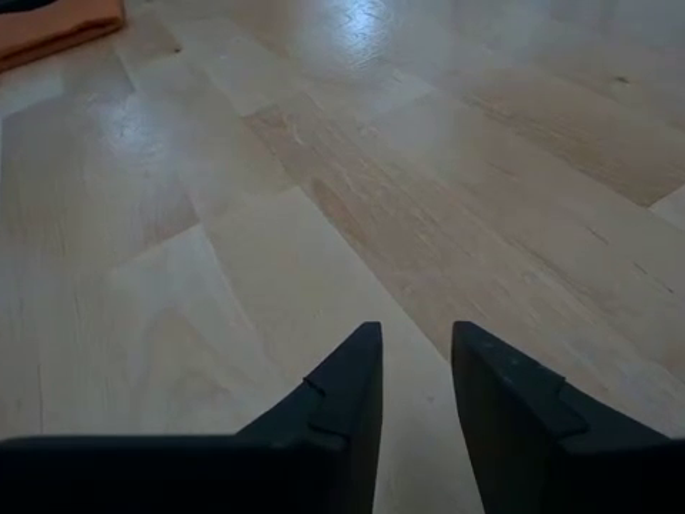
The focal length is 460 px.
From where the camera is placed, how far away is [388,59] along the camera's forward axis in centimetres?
26.0

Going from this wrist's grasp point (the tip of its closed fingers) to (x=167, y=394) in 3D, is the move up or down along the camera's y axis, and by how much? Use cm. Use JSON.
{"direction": "down", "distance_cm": 2.3}

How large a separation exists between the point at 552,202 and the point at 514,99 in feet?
0.233

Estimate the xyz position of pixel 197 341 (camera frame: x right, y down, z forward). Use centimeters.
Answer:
(-4.7, 2.8, 15.6)

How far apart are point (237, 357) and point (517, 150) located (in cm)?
13.2

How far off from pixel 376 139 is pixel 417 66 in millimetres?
66

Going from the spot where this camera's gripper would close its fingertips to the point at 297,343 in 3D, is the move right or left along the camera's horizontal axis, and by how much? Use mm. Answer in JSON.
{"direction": "left", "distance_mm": 31}

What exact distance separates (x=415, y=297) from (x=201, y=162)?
13.8 cm

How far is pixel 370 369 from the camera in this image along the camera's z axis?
0.255 ft

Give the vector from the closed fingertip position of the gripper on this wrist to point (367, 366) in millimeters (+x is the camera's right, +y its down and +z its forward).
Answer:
(-13, 0, -29)

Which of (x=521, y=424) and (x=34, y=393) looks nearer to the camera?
(x=521, y=424)

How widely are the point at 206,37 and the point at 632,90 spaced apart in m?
0.287

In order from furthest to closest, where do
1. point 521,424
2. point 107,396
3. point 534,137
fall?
1. point 534,137
2. point 107,396
3. point 521,424

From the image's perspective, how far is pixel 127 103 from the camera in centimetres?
29.7

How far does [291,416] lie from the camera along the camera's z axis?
62 millimetres

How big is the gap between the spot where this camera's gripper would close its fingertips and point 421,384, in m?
0.025

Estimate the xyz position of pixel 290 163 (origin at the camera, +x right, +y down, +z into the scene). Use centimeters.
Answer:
(-2.3, -4.2, 21.3)

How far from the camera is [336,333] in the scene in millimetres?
145

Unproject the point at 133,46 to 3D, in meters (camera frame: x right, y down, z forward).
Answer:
(-0.161, -0.163, 0.368)

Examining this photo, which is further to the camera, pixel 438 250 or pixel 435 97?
pixel 435 97

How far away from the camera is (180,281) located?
0.177 meters

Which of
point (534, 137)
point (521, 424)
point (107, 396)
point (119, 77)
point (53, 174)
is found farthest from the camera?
point (119, 77)

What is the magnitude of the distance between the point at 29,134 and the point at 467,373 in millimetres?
320

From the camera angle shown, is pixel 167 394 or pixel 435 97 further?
pixel 435 97

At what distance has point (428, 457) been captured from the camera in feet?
0.373

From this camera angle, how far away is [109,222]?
214 mm

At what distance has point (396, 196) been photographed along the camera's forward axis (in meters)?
0.181
